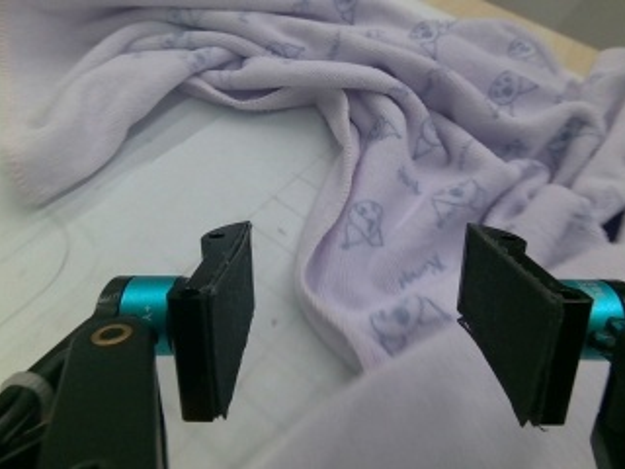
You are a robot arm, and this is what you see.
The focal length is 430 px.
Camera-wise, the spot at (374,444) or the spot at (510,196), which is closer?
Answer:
The nearer one is the spot at (374,444).
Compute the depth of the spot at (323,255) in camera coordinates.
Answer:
Roughly 192 mm.
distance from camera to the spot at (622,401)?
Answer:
Roughly 66 mm.
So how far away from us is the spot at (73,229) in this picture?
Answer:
Roughly 184 mm.
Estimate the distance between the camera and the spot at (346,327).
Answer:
Its depth is about 171 mm.
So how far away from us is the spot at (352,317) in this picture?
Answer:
The camera is 176 mm from the spot at (352,317).
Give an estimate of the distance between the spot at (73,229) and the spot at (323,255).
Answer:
About 109 mm, straight-line.
